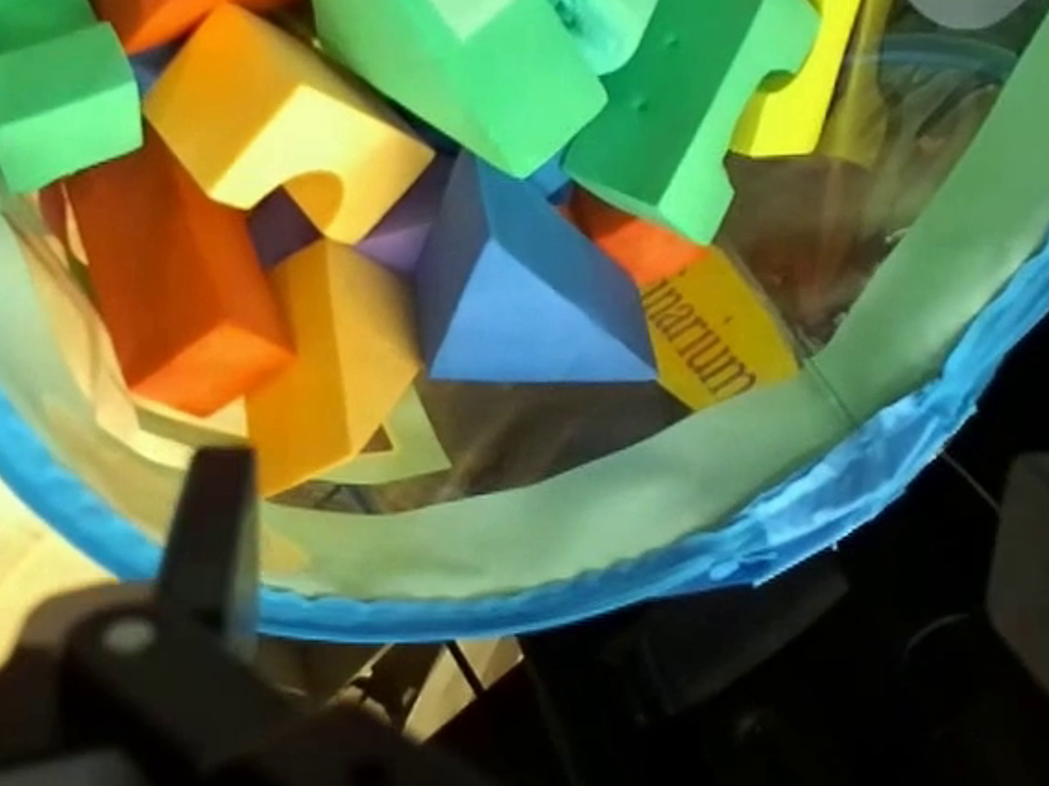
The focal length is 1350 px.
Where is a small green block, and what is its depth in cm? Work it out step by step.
Position in the image: (58, 104)
Endpoints: (37, 44), (81, 168)
Span in pixels = sqrt((81 - 37)^2 + (168 - 44)^2) = 132 px
Physical span ≈ 3.5 cm
Distance = focal length * physical span / span in pixels = 1350 * 3.5 / 132 = 35.8 cm
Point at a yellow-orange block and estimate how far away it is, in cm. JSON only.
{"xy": [272, 122], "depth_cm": 34.9}
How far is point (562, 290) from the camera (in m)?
0.411
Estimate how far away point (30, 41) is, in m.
0.354
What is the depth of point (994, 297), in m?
0.377
